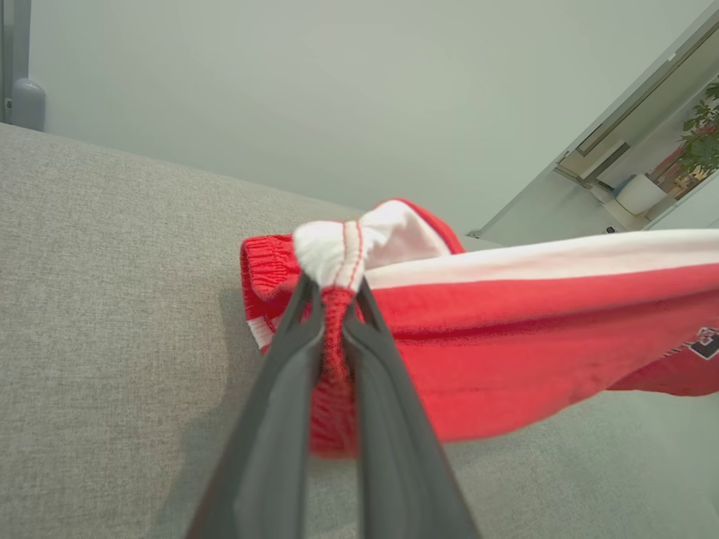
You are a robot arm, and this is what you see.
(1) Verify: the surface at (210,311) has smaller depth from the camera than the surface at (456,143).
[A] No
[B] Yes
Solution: B
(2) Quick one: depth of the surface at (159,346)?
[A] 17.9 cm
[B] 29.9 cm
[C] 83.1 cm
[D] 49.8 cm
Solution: A
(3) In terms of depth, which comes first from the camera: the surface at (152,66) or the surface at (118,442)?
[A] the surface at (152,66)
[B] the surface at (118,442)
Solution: B
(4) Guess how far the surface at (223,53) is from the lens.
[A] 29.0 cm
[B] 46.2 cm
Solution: B
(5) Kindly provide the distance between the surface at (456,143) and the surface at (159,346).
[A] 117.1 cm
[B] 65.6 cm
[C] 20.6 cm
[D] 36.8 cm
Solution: B
